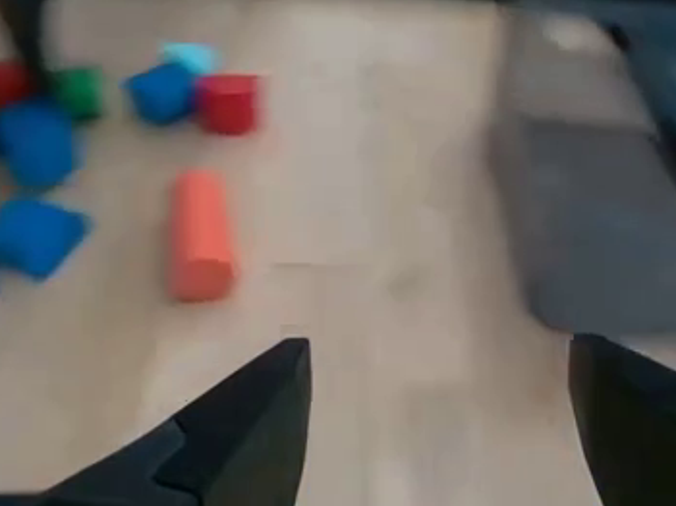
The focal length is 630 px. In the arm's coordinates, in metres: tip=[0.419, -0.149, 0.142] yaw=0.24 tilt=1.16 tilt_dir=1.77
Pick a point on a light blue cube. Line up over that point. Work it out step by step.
Light blue cube: at (194, 55)
Where the gripper would land: below the picture
Error right in the picture: about -0.113 m
Error up in the picture: about 0.288 m
Picture right, in the arm's axes = (cos(yaw), sin(yaw)) = (cos(0.24), sin(0.24)) = (0.971, 0.238)
Picture up, in the arm's axes = (-sin(yaw), cos(yaw)) = (-0.238, 0.971)
Move = error right * picture right + error up * picture up = -0.113 * (0.971, 0.238) + 0.288 * (-0.238, 0.971) = (-0.178, 0.253) m
Target = tip + move = (0.419, -0.149) + (-0.178, 0.253) = (0.241, 0.104) m
Length of the move = sqrt((-0.178)^2 + 0.253^2) = 0.309 m
Lined up before moving (within 0.02 m)? 0.309 >= 0.02, so no
